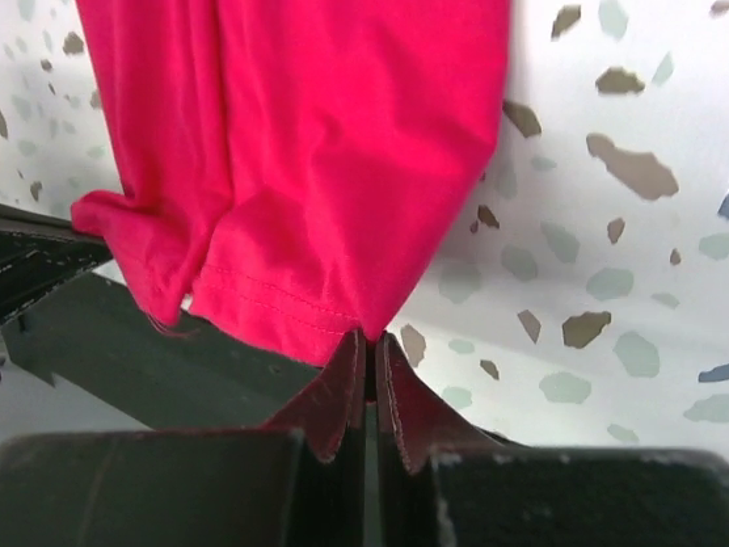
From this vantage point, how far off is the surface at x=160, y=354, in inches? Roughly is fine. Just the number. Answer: 13
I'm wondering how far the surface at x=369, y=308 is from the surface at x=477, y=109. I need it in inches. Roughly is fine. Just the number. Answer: 3
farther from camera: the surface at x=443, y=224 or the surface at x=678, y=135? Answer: surface at x=443, y=224
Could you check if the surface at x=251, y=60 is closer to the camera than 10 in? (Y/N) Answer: Y
